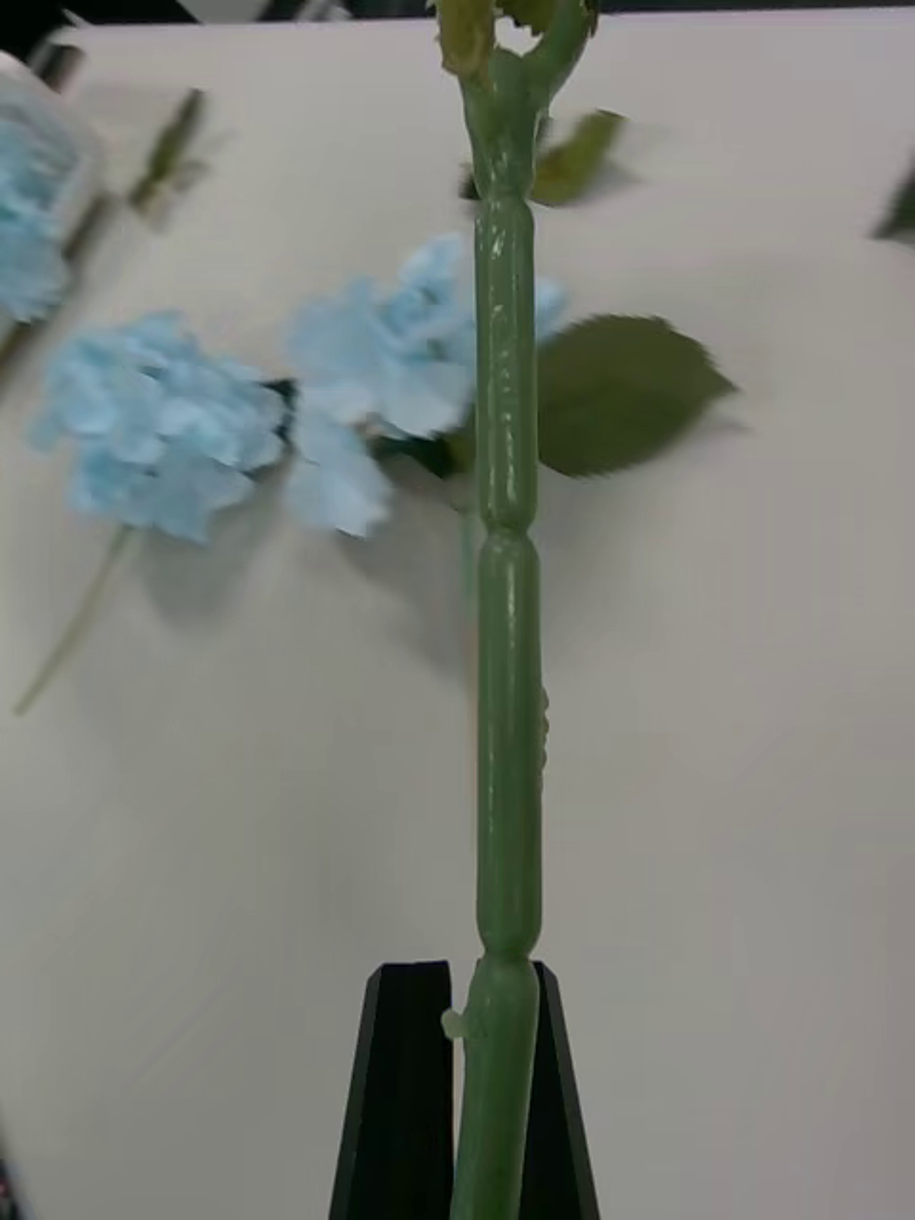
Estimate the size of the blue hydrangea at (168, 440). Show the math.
True size ≈ 13.9 cm
Edge pixels: (54, 359), (247, 496)
Size in the image = √((247 - 54)² + (496 - 359)²) = 237 px
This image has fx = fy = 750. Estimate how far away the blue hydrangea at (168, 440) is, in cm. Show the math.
Distance from the camera = focal length × true size / size in the image = 750 × 13.9 / 237 = 44.0 cm
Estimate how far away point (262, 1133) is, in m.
0.326
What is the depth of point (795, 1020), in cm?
24.3
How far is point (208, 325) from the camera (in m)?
0.552
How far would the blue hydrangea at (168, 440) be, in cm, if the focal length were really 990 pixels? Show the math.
Distance from the camera = focal length × true size / size in the image = 990 × 13.9 / 237 = 58.1 cm
